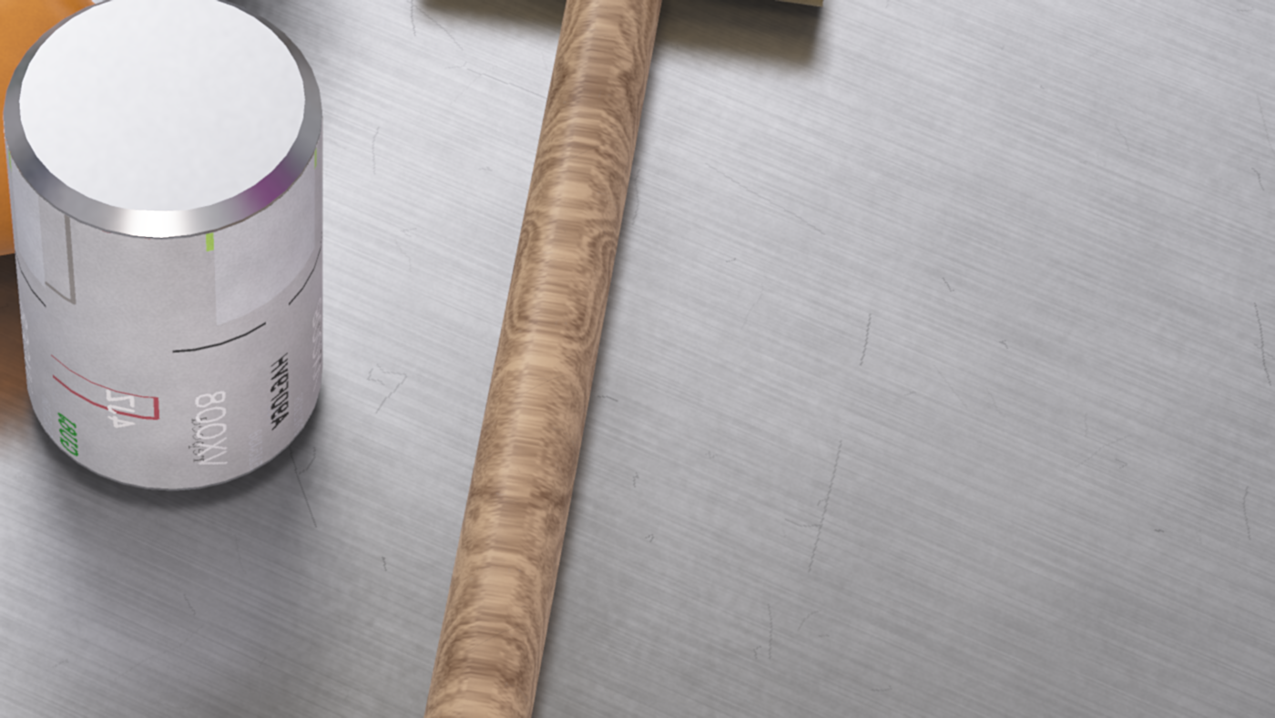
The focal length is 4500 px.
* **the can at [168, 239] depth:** 102.8 cm
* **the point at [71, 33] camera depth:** 105.6 cm
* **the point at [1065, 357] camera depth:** 115.4 cm
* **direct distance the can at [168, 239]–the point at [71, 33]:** 6.2 cm
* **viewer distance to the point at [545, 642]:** 109.4 cm
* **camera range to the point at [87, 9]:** 106.2 cm
